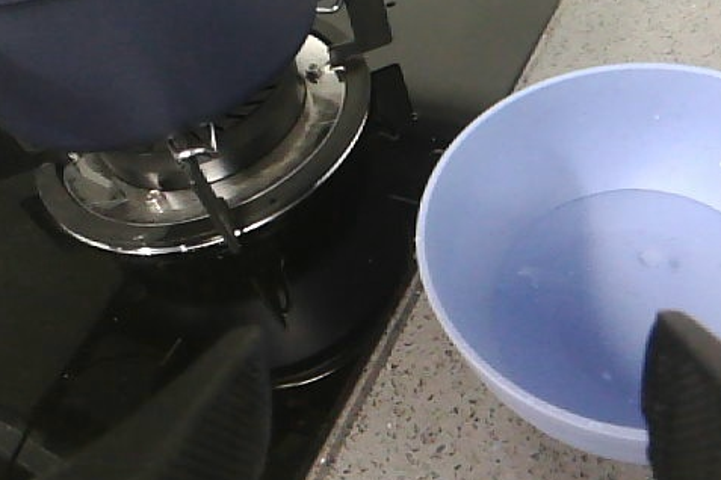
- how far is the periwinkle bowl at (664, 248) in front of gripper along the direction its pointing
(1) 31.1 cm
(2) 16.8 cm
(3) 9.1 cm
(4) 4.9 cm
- (2) 16.8 cm
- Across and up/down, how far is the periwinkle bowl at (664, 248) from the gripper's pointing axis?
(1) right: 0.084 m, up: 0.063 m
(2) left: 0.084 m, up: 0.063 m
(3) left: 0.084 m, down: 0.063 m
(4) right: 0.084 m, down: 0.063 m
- (4) right: 0.084 m, down: 0.063 m
